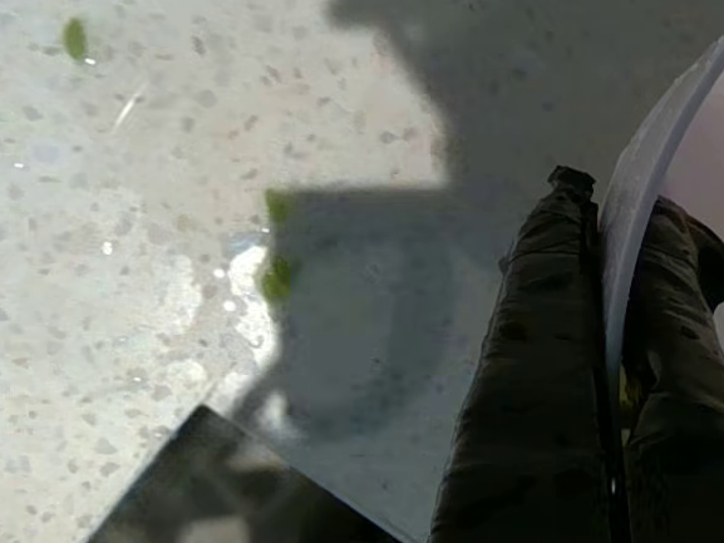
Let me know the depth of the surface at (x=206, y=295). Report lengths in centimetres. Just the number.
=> 19.7
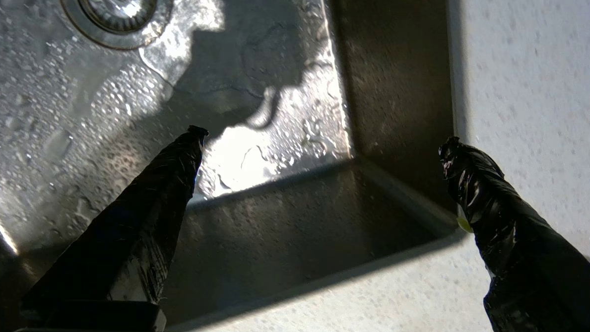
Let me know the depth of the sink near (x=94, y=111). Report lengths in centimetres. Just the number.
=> 36.8
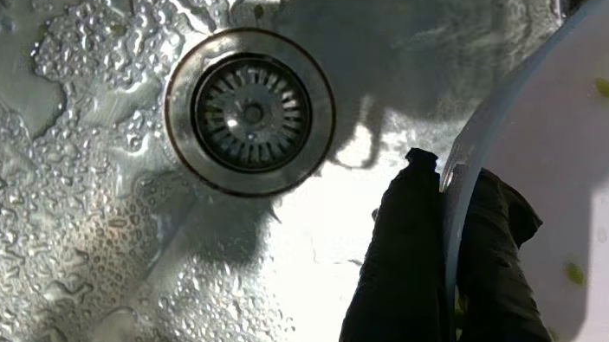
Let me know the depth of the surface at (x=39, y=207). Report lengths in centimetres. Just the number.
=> 40.5
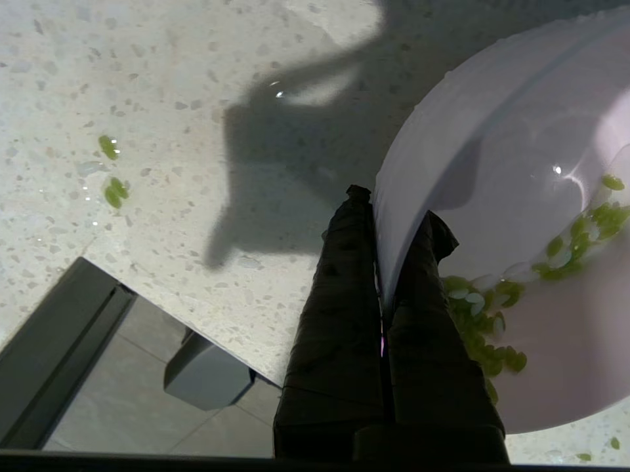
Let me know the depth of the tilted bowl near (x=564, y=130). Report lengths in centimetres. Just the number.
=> 13.6
